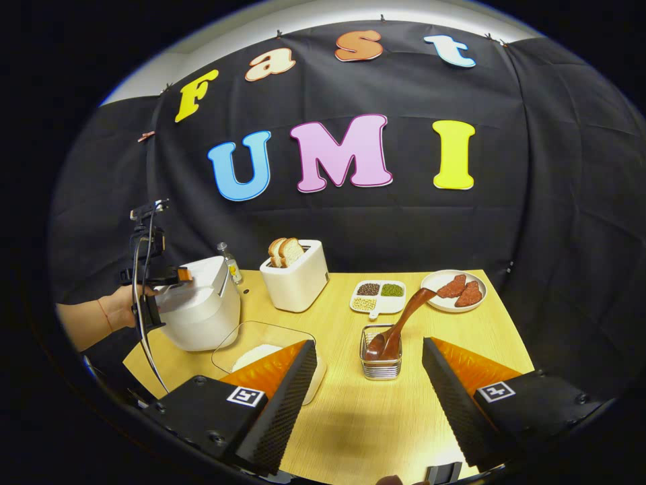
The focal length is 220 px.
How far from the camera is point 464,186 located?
616 millimetres

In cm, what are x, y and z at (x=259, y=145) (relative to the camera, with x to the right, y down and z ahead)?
(-27.4, -43.5, 76.0)

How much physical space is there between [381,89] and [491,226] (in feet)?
2.369

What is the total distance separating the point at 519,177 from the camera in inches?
20.52

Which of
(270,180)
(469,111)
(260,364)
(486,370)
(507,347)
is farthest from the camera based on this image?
(270,180)

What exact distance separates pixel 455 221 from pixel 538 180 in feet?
1.357

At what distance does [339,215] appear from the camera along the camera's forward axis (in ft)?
2.615

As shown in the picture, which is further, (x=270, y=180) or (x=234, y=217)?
(x=234, y=217)

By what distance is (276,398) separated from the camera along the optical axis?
2.87 inches

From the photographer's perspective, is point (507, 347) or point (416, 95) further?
point (416, 95)

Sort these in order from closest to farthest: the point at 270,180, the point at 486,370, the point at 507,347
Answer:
1. the point at 486,370
2. the point at 507,347
3. the point at 270,180

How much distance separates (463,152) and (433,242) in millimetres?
404

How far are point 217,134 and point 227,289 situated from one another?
76.4cm

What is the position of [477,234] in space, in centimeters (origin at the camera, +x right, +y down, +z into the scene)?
(58.2, -4.1, 66.8)

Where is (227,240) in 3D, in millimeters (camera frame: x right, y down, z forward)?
(-478, -15, 991)

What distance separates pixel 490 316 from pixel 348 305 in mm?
398

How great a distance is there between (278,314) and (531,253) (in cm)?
96.4

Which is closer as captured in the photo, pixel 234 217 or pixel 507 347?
pixel 507 347

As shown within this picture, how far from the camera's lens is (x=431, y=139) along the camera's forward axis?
58.6cm

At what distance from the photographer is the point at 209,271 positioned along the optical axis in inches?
21.53

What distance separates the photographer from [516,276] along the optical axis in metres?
0.626

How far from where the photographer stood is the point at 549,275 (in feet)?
1.437

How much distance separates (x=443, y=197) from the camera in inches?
25.86
